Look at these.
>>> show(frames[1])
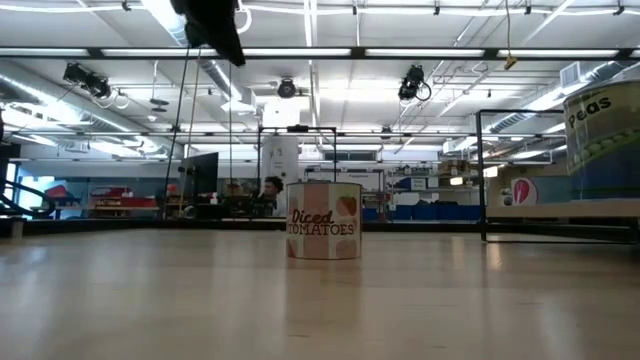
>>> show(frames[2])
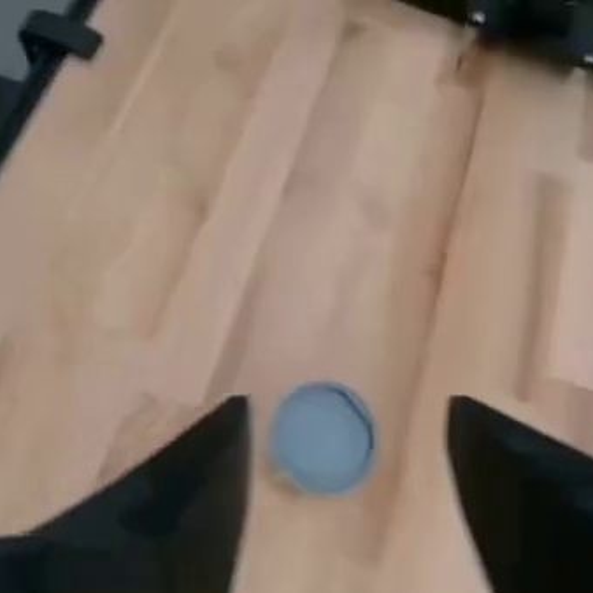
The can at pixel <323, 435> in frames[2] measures 6.2 centimeters across.
